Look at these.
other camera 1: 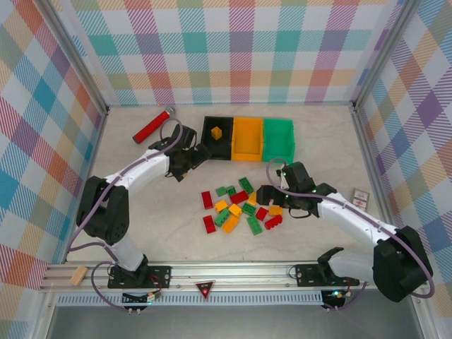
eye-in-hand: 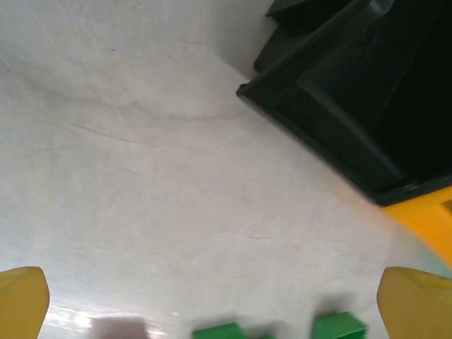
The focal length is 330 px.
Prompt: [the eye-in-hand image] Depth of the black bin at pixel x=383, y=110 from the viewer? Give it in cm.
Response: Approx. 22.9 centimetres

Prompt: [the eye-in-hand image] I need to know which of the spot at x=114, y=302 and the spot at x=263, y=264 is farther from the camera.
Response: The spot at x=263, y=264

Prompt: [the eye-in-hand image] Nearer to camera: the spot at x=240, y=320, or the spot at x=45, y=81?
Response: The spot at x=45, y=81

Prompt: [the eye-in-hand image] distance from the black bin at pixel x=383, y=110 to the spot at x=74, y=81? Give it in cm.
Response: Approx. 19.6 centimetres

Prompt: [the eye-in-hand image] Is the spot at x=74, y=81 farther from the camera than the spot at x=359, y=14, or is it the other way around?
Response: The spot at x=74, y=81

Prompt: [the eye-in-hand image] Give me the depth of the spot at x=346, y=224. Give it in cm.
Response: Approx. 24.2 centimetres

